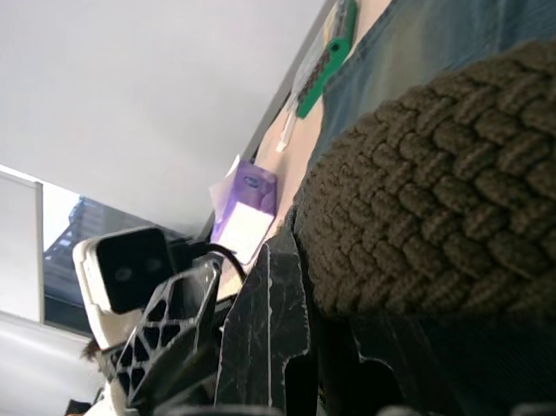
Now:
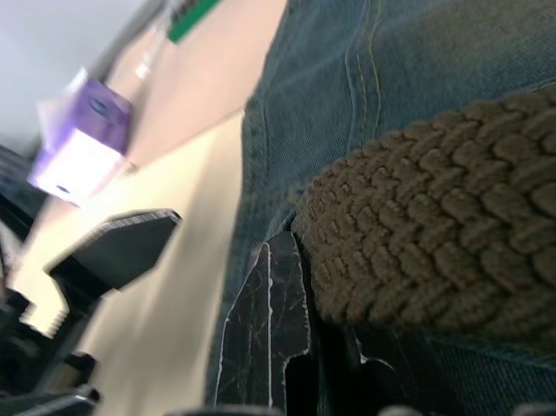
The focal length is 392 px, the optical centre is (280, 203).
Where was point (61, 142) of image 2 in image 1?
[228, 214]
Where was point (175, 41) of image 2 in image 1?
[302, 117]
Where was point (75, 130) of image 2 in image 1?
[236, 203]
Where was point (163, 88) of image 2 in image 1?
[298, 156]
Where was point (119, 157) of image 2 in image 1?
[271, 219]
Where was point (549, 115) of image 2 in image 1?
on the gripper
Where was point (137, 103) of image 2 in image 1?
[279, 173]
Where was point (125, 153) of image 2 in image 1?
[275, 215]
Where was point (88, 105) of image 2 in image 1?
[243, 182]
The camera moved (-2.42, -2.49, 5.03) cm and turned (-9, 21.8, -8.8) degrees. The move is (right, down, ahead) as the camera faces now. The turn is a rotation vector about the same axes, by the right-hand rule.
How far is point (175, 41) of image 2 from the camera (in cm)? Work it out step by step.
In image 1: (302, 117)
Lens distortion: small
Corrected for the turn = (302, 117) rotated by (9, -21.8, 8.8) degrees = (166, 36)
Shift in x = 166 - 175 = -9 px, too small to triangulate
Estimated depth ≈ 48.2 cm
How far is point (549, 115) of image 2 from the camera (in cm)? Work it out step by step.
In image 1: it moves with the camera, so can't triangulate
Estimated depth ≈ 5.5 cm
